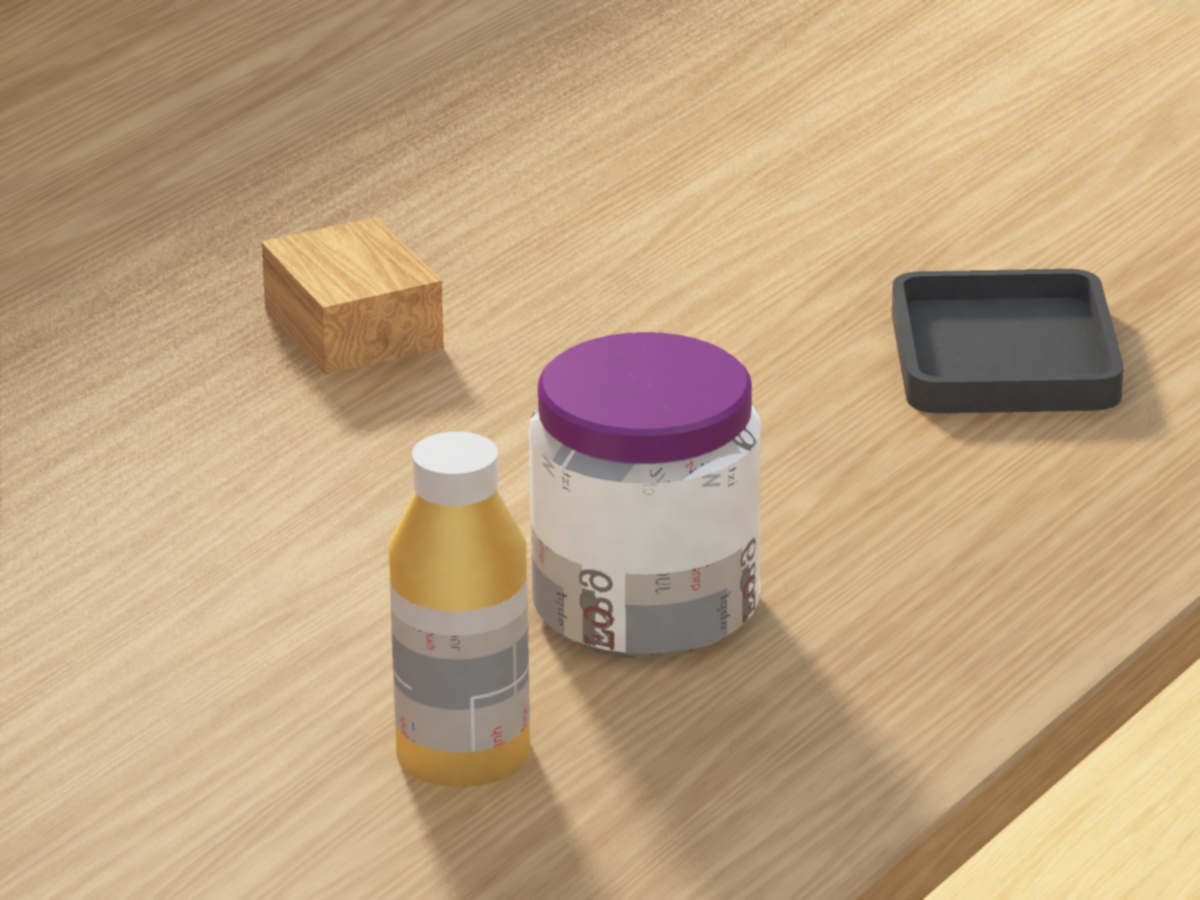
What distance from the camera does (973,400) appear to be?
182.1cm

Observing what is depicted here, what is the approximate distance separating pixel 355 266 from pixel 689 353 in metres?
0.258

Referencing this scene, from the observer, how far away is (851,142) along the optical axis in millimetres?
2053

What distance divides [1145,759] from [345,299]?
1493mm

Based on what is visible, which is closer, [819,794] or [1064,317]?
[819,794]

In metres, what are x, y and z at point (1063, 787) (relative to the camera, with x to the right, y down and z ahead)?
(0.337, 0.245, 3.191)

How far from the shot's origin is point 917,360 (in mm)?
1858

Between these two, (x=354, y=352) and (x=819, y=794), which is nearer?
(x=819, y=794)

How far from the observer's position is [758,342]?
74.00 inches

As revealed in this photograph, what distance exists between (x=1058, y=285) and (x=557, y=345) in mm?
220

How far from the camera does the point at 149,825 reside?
1.563 metres

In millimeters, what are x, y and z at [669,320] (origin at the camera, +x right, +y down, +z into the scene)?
(30, -56, 1898)

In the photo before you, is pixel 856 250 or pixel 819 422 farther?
pixel 856 250

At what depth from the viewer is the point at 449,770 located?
1.580 metres

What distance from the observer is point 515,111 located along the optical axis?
2086mm

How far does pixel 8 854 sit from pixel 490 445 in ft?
0.731

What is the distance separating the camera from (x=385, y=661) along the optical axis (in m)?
1.658
